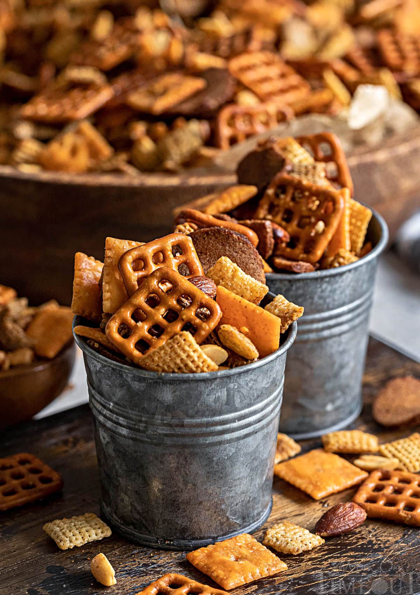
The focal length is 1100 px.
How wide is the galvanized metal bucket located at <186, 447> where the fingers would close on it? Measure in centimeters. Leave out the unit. 6.7
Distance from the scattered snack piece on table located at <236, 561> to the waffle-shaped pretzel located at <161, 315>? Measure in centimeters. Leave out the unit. 9.3
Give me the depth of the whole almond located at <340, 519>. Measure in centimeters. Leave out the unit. 41.4
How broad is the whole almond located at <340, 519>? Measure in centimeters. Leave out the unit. 1.1
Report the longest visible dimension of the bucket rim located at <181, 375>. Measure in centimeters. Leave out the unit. 7.0
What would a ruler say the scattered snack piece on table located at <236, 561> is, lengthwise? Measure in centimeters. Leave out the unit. 3.5
